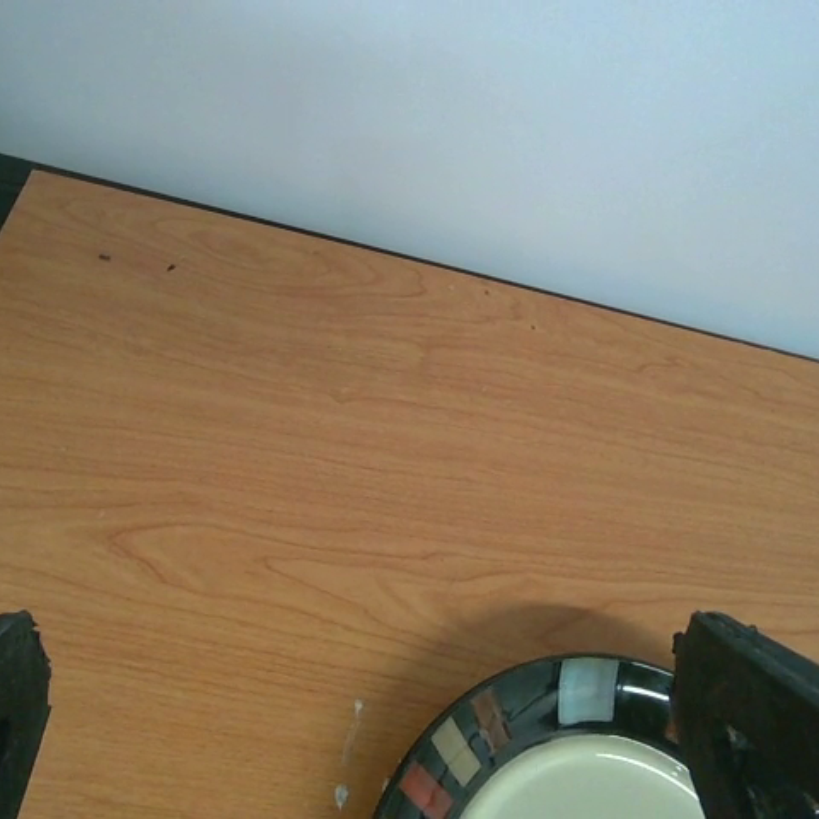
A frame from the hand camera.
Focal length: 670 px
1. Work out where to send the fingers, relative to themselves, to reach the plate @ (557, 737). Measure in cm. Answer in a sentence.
For the tool tip to get to the plate, move it 8.5 centimetres to the right, 17.1 centimetres down and 12.6 centimetres forward.
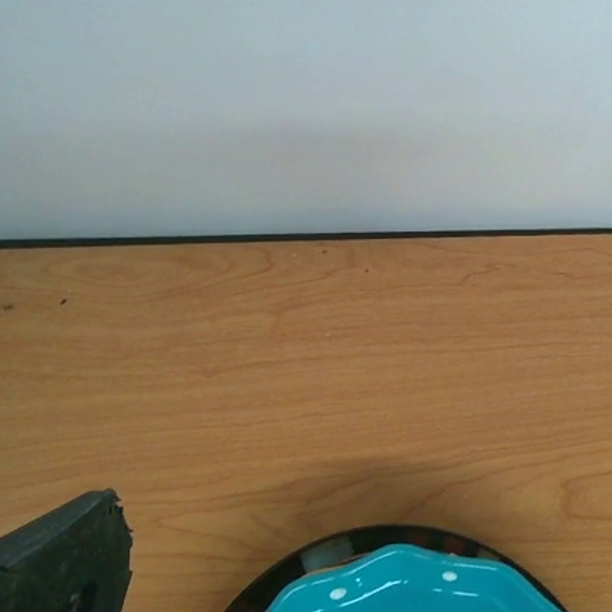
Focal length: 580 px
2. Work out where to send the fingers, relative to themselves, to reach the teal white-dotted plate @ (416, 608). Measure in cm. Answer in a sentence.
For the tool tip to get to the teal white-dotted plate, move it 1.0 centimetres to the right, 16.7 centimetres down and 11.6 centimetres forward.
